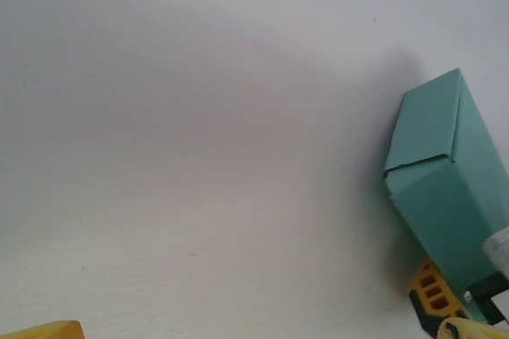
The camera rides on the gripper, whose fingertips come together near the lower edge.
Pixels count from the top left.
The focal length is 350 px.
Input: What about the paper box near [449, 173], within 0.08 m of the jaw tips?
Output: no
